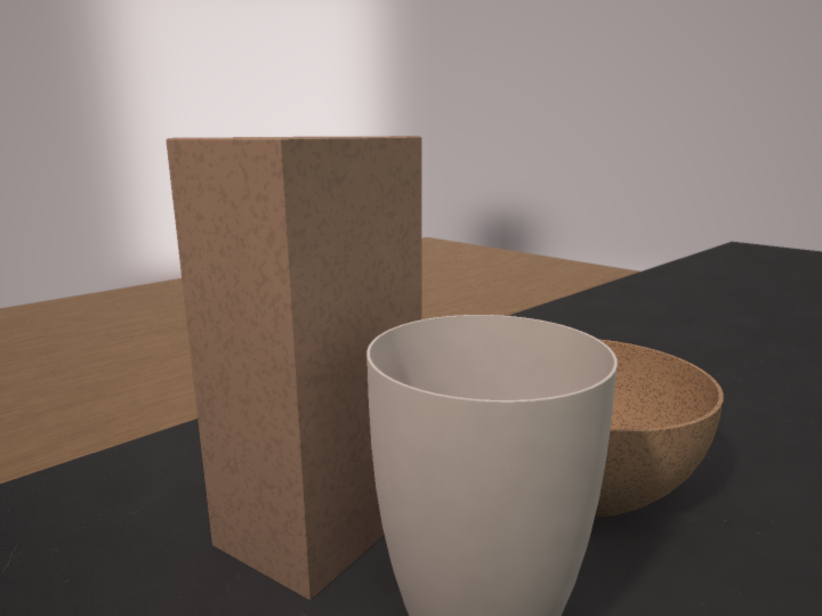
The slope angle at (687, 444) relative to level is 85°.
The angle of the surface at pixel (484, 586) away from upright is 8°.
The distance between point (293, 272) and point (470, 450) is 102 mm.
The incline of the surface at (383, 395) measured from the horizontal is 90°.
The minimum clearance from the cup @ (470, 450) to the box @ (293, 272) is 25 mm.
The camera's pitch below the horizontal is 16°.
